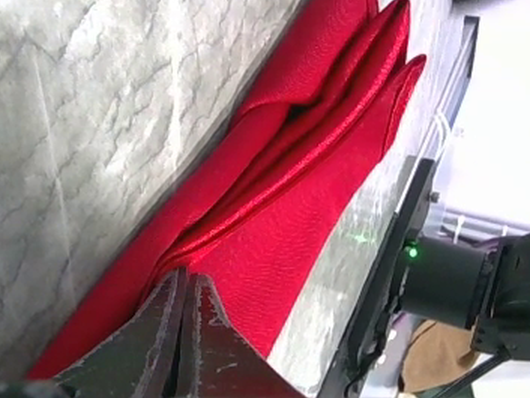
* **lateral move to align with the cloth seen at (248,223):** Right 1.6 centimetres
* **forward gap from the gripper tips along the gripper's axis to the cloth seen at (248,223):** 2.4 centimetres
